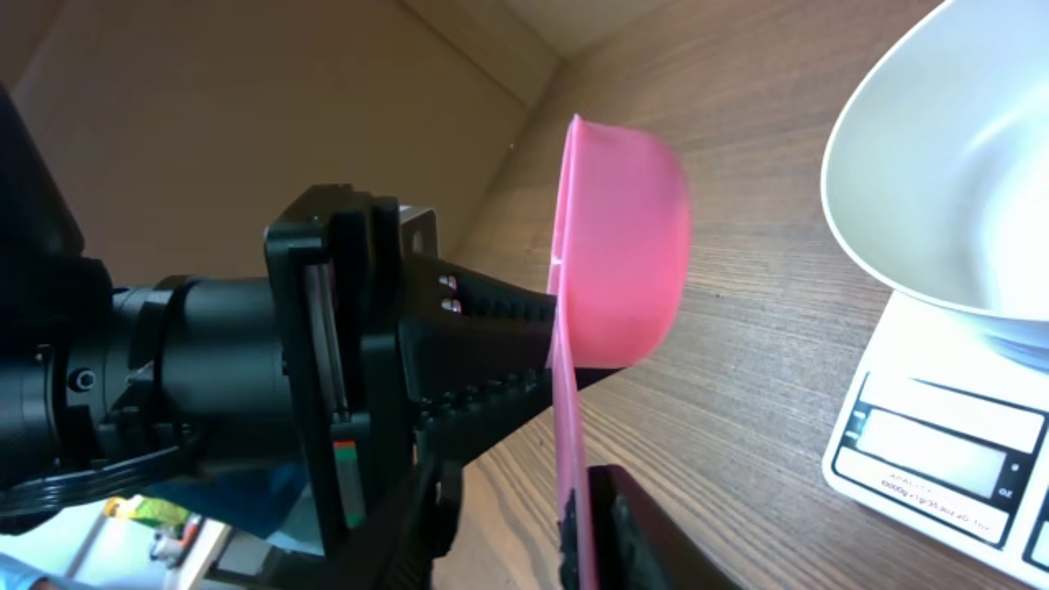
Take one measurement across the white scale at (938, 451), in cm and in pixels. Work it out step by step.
Real span ≈ 8.0 cm
Edge pixels: (925, 534), (1009, 360)
Span in the image = √((1009 - 925)² + (534 - 360)²) = 193 px
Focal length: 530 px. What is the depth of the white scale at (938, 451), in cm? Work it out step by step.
Depth = focal length · real span / span in the image = 530 · 8.0 / 193 = 22.0 cm
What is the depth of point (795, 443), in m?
0.29
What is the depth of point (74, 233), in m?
0.14
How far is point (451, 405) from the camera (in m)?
0.15
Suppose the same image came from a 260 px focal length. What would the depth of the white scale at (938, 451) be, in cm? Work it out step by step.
Depth = focal length · real span / span in the image = 260 · 8.0 / 193 = 10.8 cm
